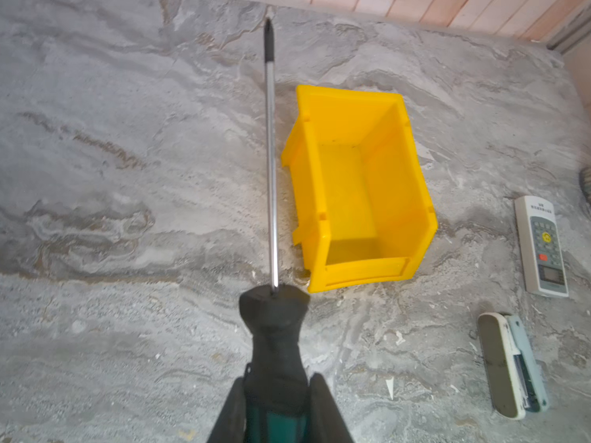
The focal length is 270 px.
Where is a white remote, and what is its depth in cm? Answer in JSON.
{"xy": [543, 271], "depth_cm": 36.0}
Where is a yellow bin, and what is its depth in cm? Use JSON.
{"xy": [368, 223], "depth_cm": 32.6}
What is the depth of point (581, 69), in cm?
55.0
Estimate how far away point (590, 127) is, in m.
0.506
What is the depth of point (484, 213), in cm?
38.3
